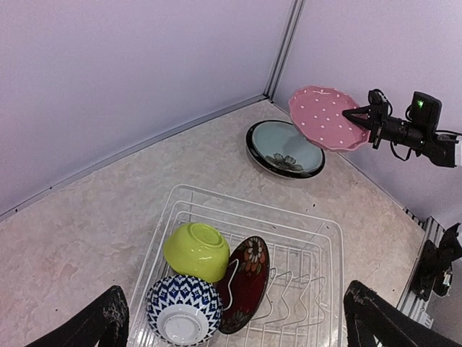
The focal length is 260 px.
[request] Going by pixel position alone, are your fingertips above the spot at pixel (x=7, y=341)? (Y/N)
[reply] Y
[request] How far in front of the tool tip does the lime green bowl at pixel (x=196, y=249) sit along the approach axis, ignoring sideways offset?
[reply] 20.9 centimeters
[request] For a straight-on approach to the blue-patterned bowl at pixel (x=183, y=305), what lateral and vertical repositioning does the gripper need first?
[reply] Left by 6.2 centimeters and down by 19.1 centimeters
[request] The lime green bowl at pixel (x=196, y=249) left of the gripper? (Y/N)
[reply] Y
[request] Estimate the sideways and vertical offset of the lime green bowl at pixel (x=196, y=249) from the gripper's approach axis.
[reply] Left by 5.1 centimeters and down by 16.7 centimeters
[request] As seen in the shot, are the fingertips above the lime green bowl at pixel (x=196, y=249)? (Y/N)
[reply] N
